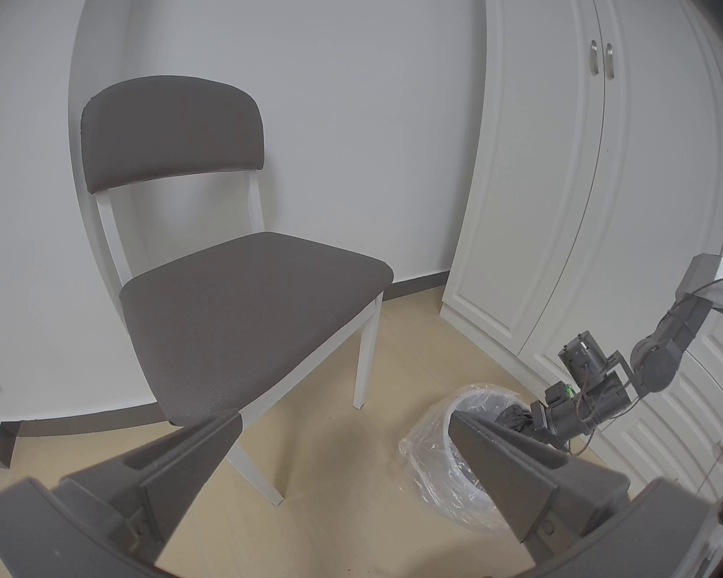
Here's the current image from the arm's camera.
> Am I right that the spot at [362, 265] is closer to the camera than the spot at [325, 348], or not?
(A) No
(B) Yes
A
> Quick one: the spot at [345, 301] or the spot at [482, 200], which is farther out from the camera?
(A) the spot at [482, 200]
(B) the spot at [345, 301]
A
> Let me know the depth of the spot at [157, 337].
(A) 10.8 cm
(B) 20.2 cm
B
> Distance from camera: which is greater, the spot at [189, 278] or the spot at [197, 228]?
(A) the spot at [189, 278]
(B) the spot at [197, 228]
B
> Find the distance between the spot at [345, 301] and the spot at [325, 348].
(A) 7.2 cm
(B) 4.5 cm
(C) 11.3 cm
A
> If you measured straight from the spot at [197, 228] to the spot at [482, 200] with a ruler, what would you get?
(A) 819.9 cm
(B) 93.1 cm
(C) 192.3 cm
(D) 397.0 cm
B
